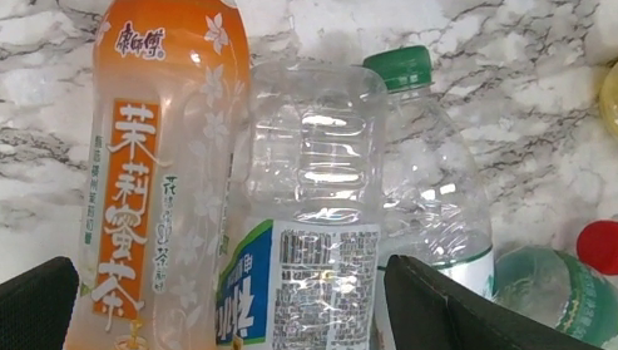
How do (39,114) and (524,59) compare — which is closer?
(39,114)

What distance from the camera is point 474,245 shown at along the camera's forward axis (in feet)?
0.86

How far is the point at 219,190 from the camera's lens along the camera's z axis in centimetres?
21.6

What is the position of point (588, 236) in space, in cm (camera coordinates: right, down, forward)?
(16.6, 3.7, 33.9)

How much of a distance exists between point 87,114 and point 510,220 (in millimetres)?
255

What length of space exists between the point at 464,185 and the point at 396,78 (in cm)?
9.5

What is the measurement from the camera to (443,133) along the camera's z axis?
32.3 cm

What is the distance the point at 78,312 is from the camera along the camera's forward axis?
0.20 m

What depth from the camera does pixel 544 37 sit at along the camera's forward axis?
0.35 meters

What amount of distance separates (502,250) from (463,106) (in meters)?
0.09

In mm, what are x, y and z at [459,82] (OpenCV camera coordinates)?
(86, -53, 327)

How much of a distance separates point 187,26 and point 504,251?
0.799 ft

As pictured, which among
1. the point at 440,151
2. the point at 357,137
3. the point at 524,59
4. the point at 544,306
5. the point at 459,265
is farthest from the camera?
the point at 524,59

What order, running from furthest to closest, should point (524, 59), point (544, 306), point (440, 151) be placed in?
point (524, 59), point (440, 151), point (544, 306)

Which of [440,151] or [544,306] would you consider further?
[440,151]

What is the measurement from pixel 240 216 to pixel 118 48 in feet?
0.27

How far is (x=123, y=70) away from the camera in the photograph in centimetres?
19.7

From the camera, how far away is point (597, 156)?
372 mm

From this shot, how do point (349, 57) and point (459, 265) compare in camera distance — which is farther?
point (349, 57)

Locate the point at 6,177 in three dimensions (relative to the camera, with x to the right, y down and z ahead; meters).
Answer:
(-0.136, 0.001, 0.232)

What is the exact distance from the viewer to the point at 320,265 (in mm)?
224

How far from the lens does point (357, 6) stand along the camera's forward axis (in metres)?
0.30
